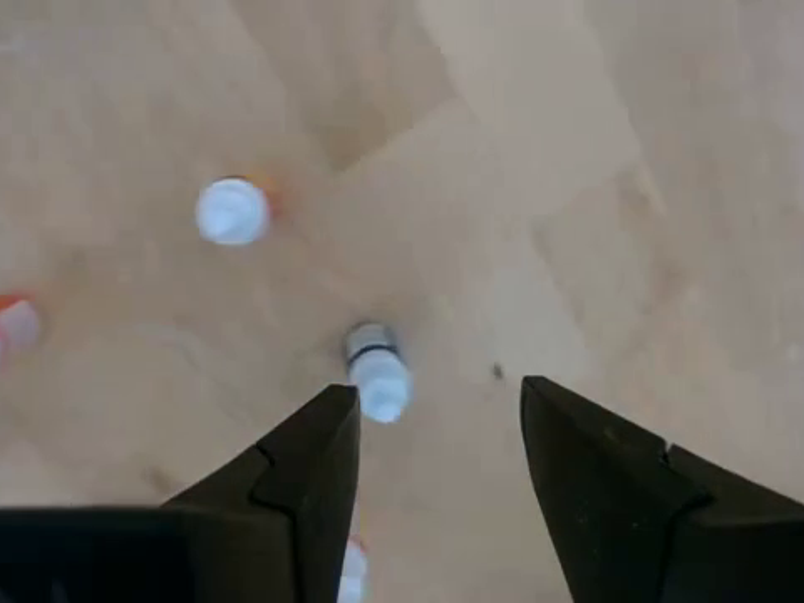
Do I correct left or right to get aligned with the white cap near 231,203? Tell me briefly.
Left, that's it.
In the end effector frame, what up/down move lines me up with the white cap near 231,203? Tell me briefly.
Go 1.3 in up.
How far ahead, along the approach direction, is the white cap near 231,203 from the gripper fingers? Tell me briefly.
Roughly 1.5 in.
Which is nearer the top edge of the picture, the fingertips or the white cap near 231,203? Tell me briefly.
The white cap near 231,203 is nearer the top of the picture than the fingertips.
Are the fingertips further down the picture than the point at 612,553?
No.
